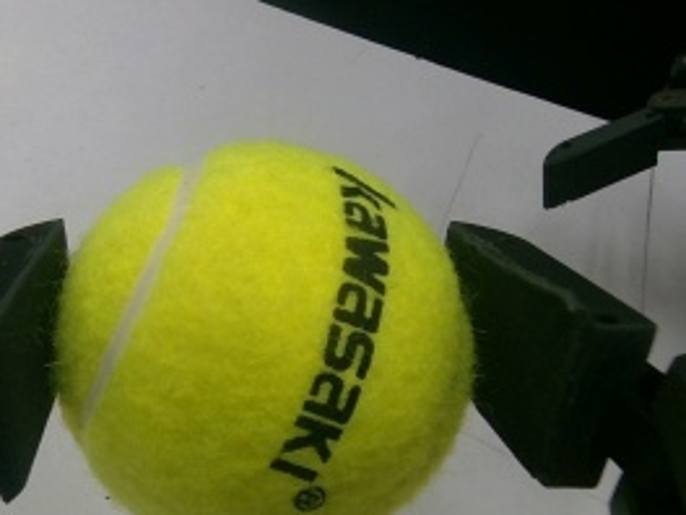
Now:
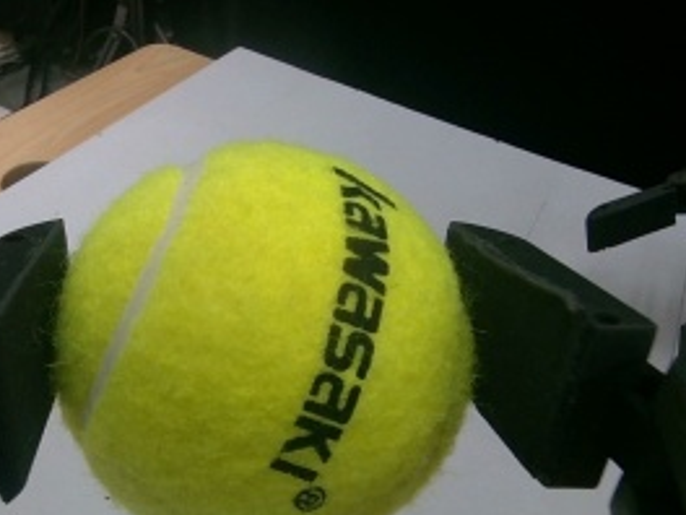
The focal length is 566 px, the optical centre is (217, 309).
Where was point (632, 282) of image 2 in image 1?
[588, 232]
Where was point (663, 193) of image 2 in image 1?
[644, 124]
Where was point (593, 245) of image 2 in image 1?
[551, 199]
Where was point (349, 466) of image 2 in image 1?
moved
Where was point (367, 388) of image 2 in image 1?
moved
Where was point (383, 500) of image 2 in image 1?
on the gripper
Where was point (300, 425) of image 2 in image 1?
moved
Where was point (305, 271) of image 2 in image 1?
moved
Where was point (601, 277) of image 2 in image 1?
[551, 231]
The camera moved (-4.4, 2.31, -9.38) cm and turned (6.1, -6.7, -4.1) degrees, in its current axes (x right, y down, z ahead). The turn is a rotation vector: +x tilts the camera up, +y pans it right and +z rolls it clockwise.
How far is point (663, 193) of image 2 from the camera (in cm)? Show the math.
Match in image 1: (644, 124)
Lens distortion: small
With the camera's turn undone = (644, 124) rotated by (-6.1, 6.7, 4.1) degrees = (756, 209)
Disparity in x = 756 - 663 = 93 px
Pixels from centre = 756 - 217 = 539 px
Depth = (focal length * move right - pixels from centre * move ahead) / disparity = (566 * (-4.4) - 539 * (-9.38)) / 93 = (-2490.4 - (-5055.82)) / 93 = 2565.42 / 93 = 27.6 cm
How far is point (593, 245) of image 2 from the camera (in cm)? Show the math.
Match in image 1: (551, 199)
Lens distortion: small
With the camera's turn undone = (551, 199) rotated by (-6.1, 6.7, 4.1) degrees = (647, 282)
Disparity in x = 647 - 593 = 54 px
Pixels from centre = 647 - 217 = 430 px
Depth = (focal length * move right - pixels from centre * move ahead) / disparity = (566 * (-4.4) - 430 * (-9.38)) / 54 = (-2490.4 - (-4033.4)) / 54 = 1543 / 54 = 28.6 cm
